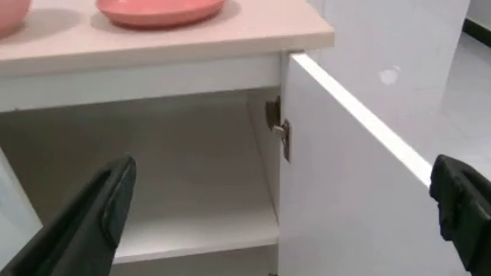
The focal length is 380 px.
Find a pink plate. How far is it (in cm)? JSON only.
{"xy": [125, 2], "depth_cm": 50.8}
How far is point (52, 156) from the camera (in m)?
0.83
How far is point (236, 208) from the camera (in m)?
0.70
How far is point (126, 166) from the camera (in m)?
0.12
